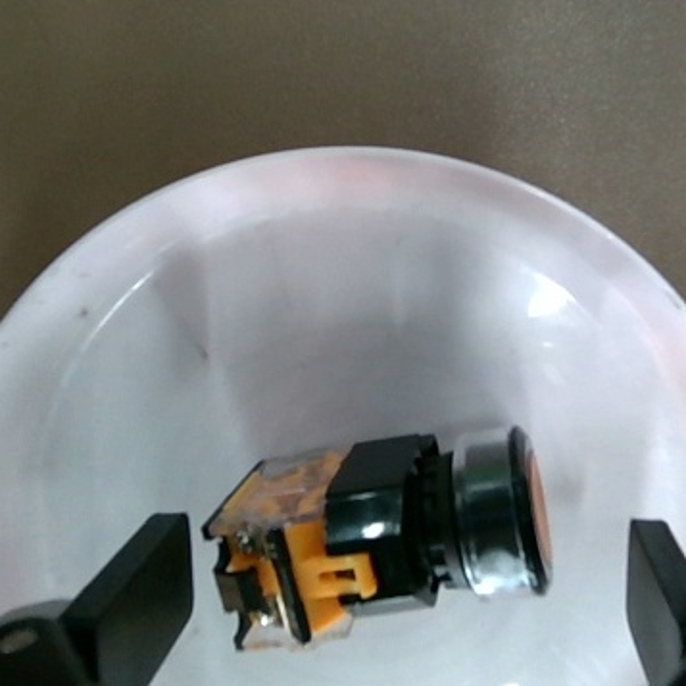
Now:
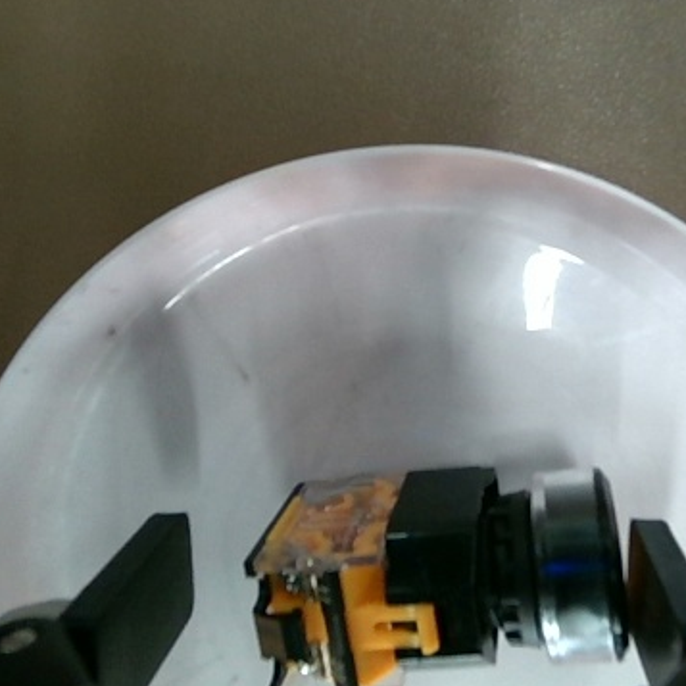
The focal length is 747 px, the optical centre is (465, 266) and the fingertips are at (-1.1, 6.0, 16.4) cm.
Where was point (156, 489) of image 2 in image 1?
[125, 457]
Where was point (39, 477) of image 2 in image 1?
[18, 444]
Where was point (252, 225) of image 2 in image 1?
[211, 217]
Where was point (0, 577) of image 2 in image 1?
out of view
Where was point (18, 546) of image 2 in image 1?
out of view
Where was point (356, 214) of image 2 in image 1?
[305, 209]
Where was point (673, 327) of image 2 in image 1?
[598, 318]
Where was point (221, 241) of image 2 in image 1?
[182, 230]
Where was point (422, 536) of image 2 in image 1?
[359, 495]
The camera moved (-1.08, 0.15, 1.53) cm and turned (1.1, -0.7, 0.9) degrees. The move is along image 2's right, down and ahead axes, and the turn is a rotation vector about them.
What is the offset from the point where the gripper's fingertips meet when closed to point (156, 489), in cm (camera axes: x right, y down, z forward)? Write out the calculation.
Same point in image 1: (125, 457)
Lens distortion: small
With the camera's turn undone = (125, 457) rotated by (-1.1, 0.7, -0.9) degrees = (137, 477)
Disparity in x = 137 − 156 = -19 px
Pixels from centre = 137 − 465 = -328 px
Depth = (focal length × move right − pixels from centre × move ahead) / disparity = (747 × (-1.08) − (-328) × 1.53) / (-19) = (-806.76 − (-501.84)) / (-19) = -304.92 / (-19) = 16.0 cm
Right of the camera = (x − centre x) × depth / focal length = (156 − 465) × 16.0 / 747 = -6.6 cm
Down from the camera = (y − centre y) × depth / focal length = (489 − 266) × 16.0 / 747 = 4.8 cm
From the fingertips = (right, down, depth) − fingertips = (-6.6, 4.8, 16.0) − (-1.1, 6.0, 16.4) = (-5.5, -1.2, -0.4) cm
Between the fingers? no
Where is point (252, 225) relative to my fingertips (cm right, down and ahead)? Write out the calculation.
Same point in image 1: (211, 217)
Lens distortion: small
With the camera's turn undone = (211, 217) rotated by (-1.1, 0.7, -0.9) degrees = (221, 235)
Disparity in x = 221 − 252 = -31 px
Pixels from centre = 221 − 465 = -244 px
Depth = (focal length × move right − pixels from centre × move ahead) / disparity = (747 × (-1.08) − (-244) × 1.53) / (-31) = (-806.76 − (-373.32)) / (-31) = -433.44 / (-31) = 14.0 cm
Right of the camera = (x − centre x) × depth / focal length = (252 − 465) × 14.0 / 747 = -4.0 cm
Down from the camera = (y − centre y) × depth / focal length = (225 − 266) × 14.0 / 747 = -0.8 cm
From the fingertips = (right, down, depth) − fingertips = (-4.0, -0.8, 14.0) − (-1.1, 6.0, 16.4) = (-2.9, -6.8, -2.4) cm
Between the fingers? no
